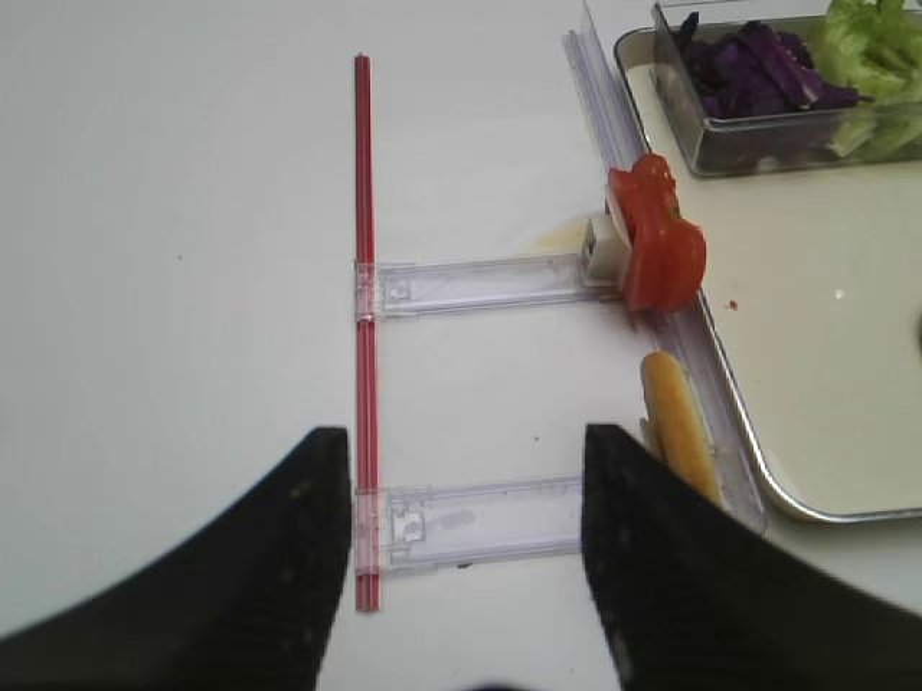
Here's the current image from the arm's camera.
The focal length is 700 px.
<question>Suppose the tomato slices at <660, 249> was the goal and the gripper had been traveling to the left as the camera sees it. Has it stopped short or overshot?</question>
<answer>Overshot.</answer>
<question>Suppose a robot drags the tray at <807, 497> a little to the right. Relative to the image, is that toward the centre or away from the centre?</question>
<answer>Away from the centre.</answer>
